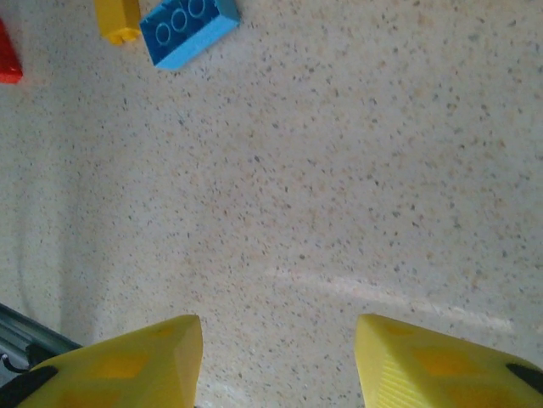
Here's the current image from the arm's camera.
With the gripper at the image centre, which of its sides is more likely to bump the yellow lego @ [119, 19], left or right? left
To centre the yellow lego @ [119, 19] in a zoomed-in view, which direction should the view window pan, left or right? left
